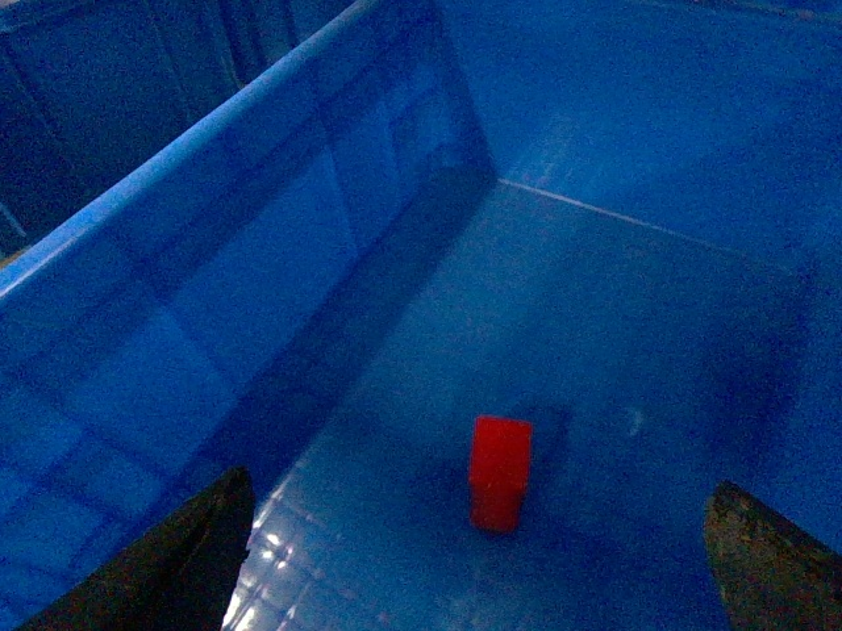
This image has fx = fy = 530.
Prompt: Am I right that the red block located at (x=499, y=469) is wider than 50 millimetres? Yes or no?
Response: No.

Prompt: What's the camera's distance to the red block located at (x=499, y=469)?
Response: 24.7 centimetres from the camera.

